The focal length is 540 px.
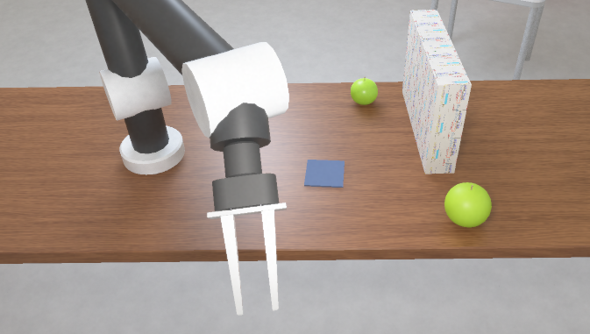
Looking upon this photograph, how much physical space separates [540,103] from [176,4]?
2.767ft

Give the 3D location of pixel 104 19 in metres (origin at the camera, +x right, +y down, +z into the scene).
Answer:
(-0.314, -0.243, 0.903)

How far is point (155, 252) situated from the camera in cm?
91.6

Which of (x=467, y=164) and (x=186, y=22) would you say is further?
(x=467, y=164)

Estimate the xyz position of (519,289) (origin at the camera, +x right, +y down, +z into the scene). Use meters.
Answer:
(0.657, 0.359, 1.573)

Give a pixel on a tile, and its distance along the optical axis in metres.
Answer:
(324,174), 1.033 metres

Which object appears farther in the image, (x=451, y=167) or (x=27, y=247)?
(x=451, y=167)

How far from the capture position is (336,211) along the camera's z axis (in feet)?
3.159

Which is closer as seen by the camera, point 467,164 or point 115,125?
point 467,164

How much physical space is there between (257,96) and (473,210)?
0.443 m

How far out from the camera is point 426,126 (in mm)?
994

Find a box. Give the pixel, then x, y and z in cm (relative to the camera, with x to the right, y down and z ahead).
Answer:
[435,91], at (23.9, -12.9, 91.4)

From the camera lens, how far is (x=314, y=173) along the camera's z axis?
103.6 centimetres

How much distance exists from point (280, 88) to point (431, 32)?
510mm

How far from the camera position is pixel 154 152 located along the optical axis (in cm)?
105.3

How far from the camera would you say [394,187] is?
39.46 inches

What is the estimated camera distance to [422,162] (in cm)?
103.8

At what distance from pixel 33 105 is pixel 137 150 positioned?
0.369 m

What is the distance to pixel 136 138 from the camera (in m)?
1.029
